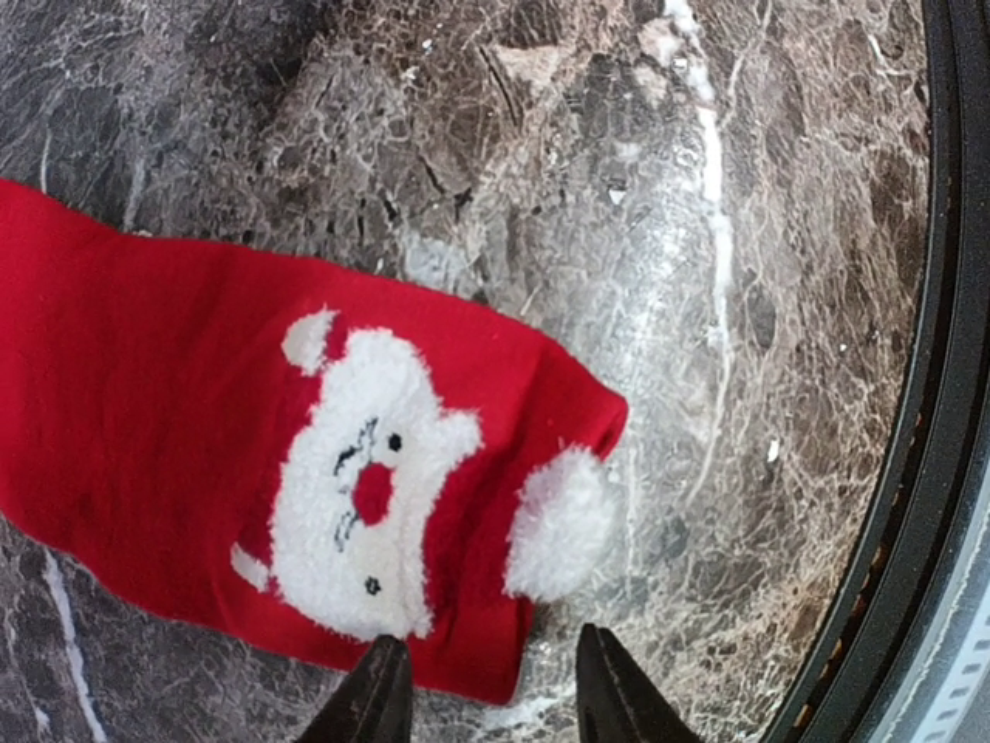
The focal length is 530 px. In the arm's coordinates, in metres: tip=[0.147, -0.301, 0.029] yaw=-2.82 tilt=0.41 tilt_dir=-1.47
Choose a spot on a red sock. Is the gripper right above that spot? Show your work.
Red sock: pixel (170, 403)
Going straight down, the gripper lands at: (491, 638)
Error right in the image ≈ -0.060 m
Error up in the image ≈ 0.046 m
Image right, in the arm's axes = (cos(yaw), sin(yaw)) = (cos(-2.82), sin(-2.82)) = (-0.949, -0.316)
Image up, in the arm's axes = (-sin(yaw), cos(yaw)) = (0.316, -0.949)
Move = error right · image right + error up · image up = -0.060 · (-0.949, -0.316) + 0.046 · (0.316, -0.949) = (0.071, -0.025) m
Target = tip + move = (0.147, -0.301) + (0.071, -0.025) = (0.218, -0.326) m
Length of the move = √(0.071² + (-0.025)²) = 0.075 m
Lined up (within 0.02 m)? 0.075 ≥ 0.02, so no
